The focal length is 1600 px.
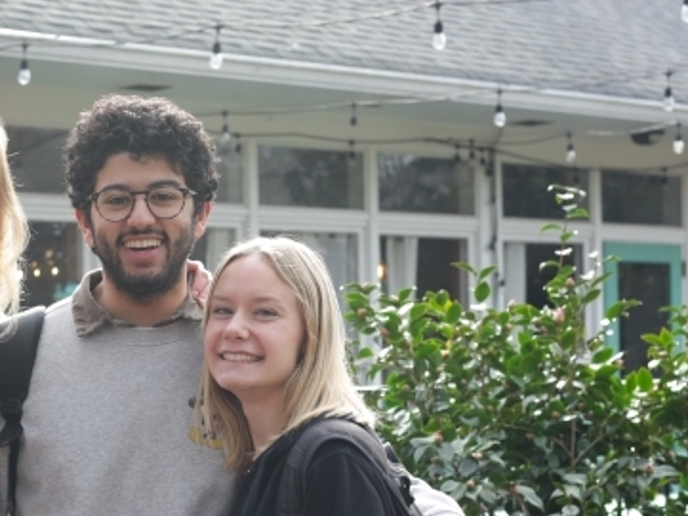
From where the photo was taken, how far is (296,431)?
2751mm

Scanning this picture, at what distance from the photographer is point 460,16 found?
1322 cm

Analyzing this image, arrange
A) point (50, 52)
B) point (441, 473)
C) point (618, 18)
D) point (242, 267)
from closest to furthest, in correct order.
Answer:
point (242, 267) → point (441, 473) → point (50, 52) → point (618, 18)

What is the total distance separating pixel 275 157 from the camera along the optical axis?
1219 cm

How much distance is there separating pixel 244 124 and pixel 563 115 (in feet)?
7.97

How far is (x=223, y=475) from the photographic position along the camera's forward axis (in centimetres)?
292

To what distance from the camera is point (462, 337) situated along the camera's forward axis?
4657mm

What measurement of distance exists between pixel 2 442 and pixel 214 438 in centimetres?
40

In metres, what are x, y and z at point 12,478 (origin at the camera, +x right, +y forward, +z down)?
(-0.63, 2.99, 0.42)

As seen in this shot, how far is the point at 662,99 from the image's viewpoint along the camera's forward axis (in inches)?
502

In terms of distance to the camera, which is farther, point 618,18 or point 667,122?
point 618,18

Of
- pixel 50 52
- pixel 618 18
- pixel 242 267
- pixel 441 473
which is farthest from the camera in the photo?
pixel 618 18

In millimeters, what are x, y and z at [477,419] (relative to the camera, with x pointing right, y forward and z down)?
(375, 4540, 458)

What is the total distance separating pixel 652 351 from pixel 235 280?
222 cm

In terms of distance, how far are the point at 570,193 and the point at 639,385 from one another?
632mm

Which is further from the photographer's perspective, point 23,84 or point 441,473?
point 23,84

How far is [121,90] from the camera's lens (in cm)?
1091

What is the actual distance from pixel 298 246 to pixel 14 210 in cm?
66

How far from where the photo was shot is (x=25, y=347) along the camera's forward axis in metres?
3.08

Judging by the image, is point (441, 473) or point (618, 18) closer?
point (441, 473)

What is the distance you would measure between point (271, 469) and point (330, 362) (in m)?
0.23

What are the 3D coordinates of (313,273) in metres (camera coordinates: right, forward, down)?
(-0.05, 2.86, 0.03)

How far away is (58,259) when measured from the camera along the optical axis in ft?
36.3
